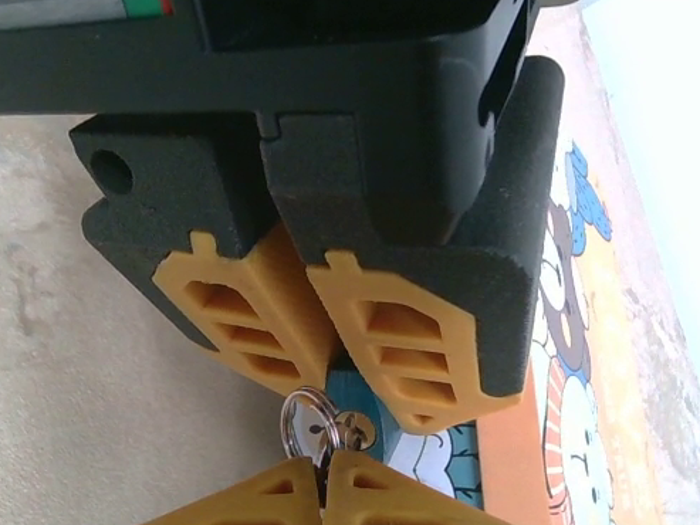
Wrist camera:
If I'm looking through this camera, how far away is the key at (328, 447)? Estimated at 95 millimetres.
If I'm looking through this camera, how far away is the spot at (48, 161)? Estimated at 153 millimetres.
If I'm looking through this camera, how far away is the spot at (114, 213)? Estimated at 72 millimetres.
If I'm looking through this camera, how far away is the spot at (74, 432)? Estimated at 140 millimetres.
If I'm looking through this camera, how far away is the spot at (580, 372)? Estimated at 153 millimetres.
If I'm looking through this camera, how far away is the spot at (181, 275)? Estimated at 77 millimetres.
